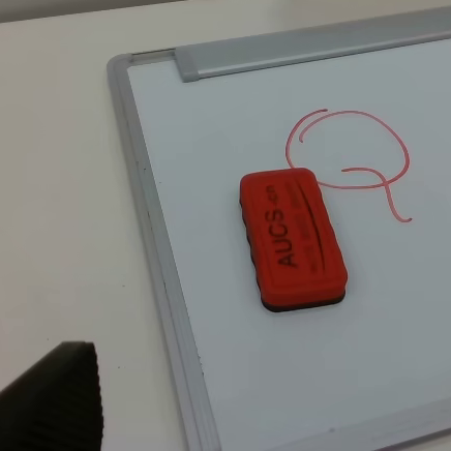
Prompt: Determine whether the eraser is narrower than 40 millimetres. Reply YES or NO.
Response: NO.

